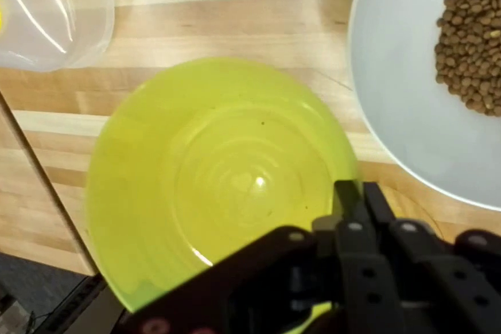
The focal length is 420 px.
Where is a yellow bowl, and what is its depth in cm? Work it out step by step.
Location: (221, 159)
Edges: (88, 219), (325, 106)
Apparent span = sqrt((325 - 88)^2 + (219 - 106)^2) = 263 px
Real span ≈ 11.3 cm
Depth = focal length * real span / apparent span = 420 * 11.3 / 263 = 18.0 cm
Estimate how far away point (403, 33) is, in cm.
23.6
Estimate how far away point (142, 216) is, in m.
0.20
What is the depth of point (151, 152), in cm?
19.3
